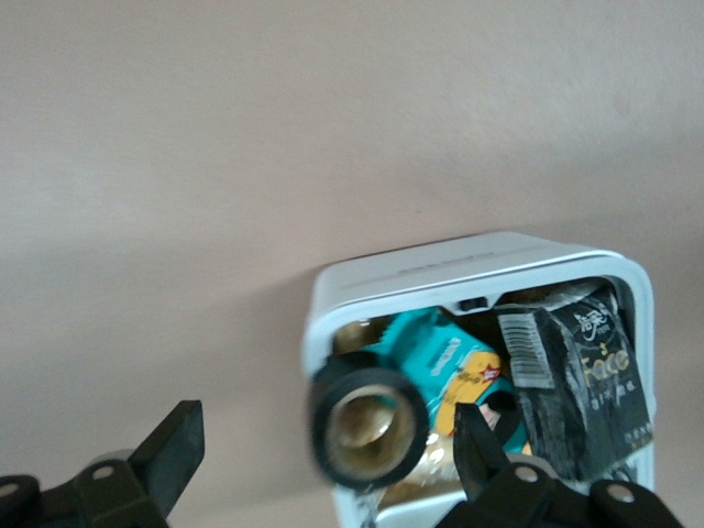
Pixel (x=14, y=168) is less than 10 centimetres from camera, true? no
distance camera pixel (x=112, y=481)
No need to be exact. 10 centimetres
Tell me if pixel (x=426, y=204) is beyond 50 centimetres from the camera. no
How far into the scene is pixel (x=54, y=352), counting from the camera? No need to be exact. 29 centimetres
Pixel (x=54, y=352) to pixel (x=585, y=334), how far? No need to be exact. 32 centimetres
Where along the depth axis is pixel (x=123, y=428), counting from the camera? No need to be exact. 30 centimetres
